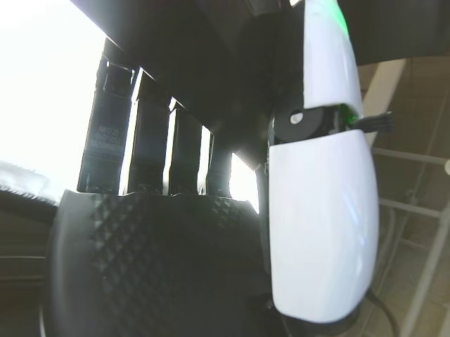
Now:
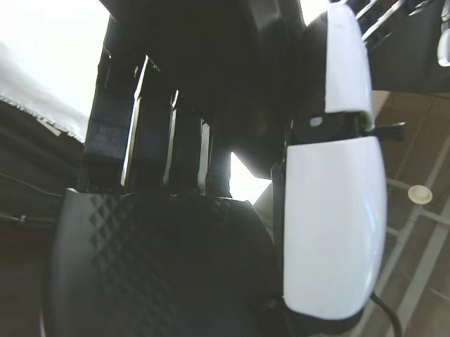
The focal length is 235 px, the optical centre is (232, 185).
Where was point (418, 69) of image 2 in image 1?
[430, 26]
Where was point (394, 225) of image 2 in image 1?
[434, 206]
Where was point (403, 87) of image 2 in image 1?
[417, 51]
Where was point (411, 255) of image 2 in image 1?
out of view
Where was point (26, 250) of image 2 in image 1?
out of view
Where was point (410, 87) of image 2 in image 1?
[425, 49]
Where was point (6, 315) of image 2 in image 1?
out of view
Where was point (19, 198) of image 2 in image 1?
out of view
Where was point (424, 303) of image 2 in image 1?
out of view
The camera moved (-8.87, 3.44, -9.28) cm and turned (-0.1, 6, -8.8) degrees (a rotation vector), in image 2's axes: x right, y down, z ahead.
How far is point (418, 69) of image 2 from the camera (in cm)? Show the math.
Match in image 1: (430, 26)
Lens distortion: too large to triangulate
Estimated depth ≈ 94.9 cm
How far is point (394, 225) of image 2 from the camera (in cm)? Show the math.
Match in image 1: (434, 206)
Lens distortion: too large to triangulate
Estimated depth ≈ 206.4 cm
